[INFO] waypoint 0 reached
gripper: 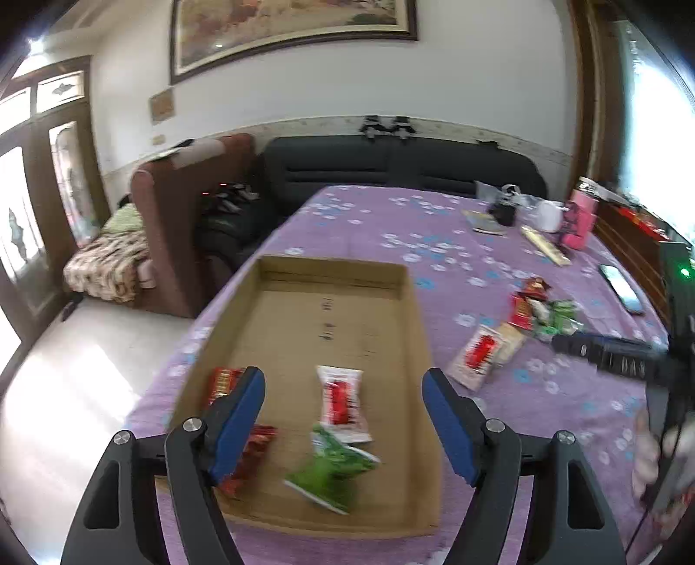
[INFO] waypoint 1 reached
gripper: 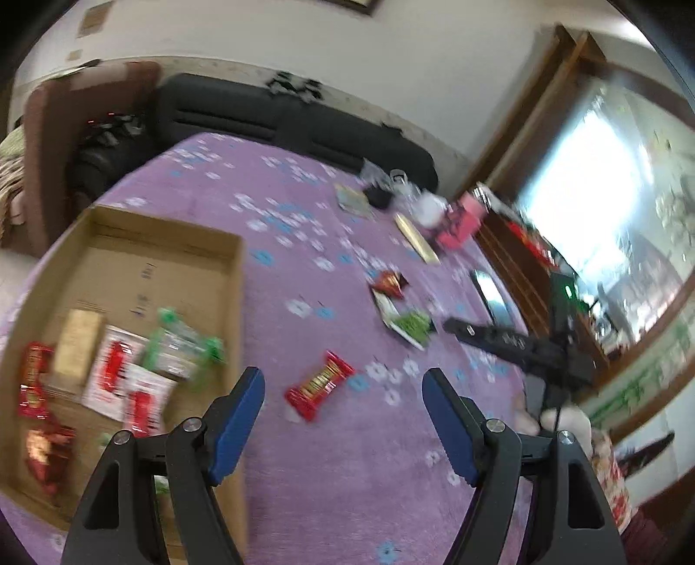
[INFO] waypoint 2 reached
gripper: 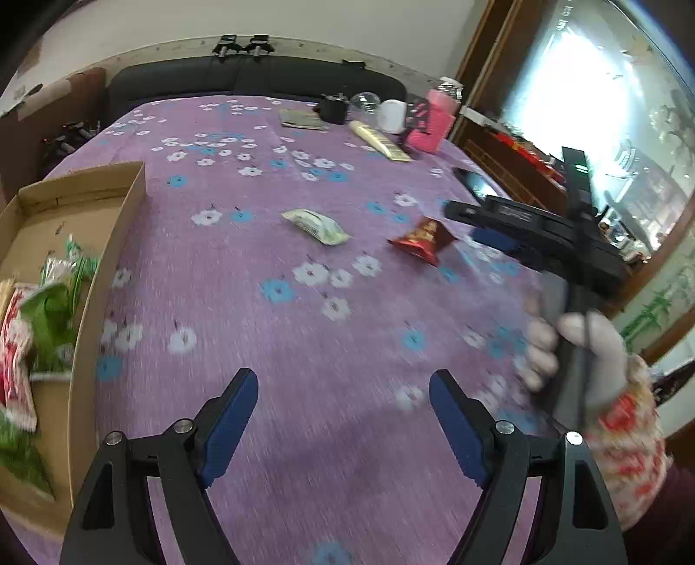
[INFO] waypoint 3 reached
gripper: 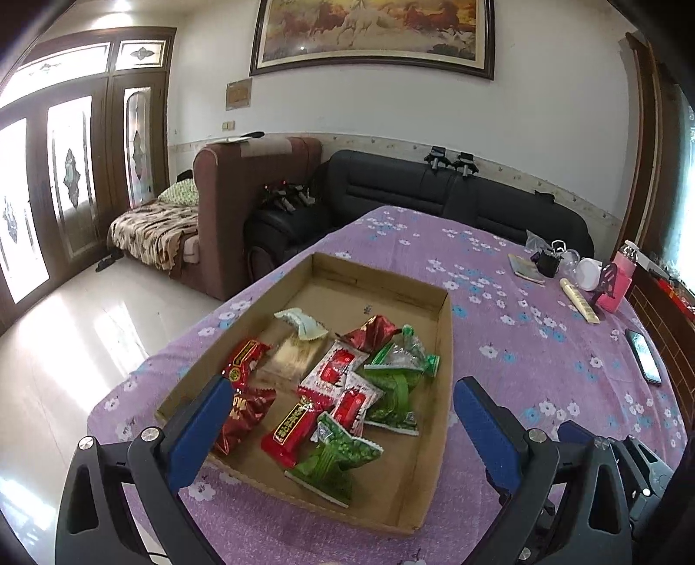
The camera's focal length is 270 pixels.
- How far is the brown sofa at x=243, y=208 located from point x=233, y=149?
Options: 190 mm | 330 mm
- 330 mm
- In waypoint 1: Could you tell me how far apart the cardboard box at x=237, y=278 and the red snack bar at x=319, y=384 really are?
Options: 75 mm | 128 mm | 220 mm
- 128 mm
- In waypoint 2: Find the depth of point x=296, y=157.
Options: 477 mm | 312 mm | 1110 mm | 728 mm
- 312 mm
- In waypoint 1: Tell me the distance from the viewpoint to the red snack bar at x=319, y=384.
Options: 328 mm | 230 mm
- 230 mm
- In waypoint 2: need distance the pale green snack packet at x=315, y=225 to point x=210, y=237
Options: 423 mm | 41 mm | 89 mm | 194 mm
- 89 mm
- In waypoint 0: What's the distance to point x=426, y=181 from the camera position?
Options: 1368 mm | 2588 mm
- 1368 mm
